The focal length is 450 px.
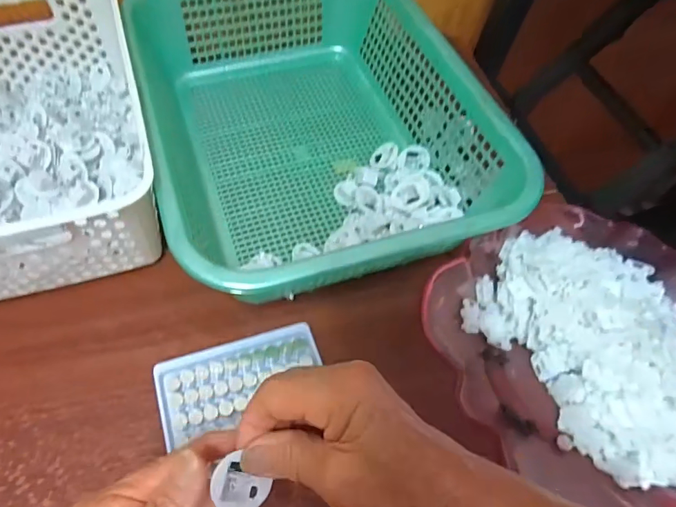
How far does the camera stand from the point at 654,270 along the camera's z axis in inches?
16.01

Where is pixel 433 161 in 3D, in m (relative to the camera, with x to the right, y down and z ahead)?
(0.097, -0.096, 0.486)

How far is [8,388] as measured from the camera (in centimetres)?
32.6

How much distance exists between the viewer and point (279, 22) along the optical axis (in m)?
0.553

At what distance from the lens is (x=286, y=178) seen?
0.477 m

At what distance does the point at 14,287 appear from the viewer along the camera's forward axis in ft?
1.179

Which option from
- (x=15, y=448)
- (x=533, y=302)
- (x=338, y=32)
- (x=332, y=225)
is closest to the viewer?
(x=15, y=448)

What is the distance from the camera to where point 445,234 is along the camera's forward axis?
0.334 metres

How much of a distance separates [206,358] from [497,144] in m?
0.308

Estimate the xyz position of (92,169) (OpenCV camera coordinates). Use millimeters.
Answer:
(-243, -83, 425)

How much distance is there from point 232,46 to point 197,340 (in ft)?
1.199

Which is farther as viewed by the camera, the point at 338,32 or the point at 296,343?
the point at 338,32

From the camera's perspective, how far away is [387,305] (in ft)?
1.296

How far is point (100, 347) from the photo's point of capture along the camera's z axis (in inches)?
14.41

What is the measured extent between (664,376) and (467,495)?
0.256 metres

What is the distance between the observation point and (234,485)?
228 mm

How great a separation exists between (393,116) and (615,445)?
1.230 ft

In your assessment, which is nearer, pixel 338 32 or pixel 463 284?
pixel 463 284

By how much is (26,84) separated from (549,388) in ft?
2.039

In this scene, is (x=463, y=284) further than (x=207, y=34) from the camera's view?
No

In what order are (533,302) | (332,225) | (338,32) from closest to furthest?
(533,302) → (332,225) → (338,32)

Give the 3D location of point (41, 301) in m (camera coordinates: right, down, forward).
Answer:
(-0.260, 0.042, 0.368)

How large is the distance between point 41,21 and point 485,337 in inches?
21.64
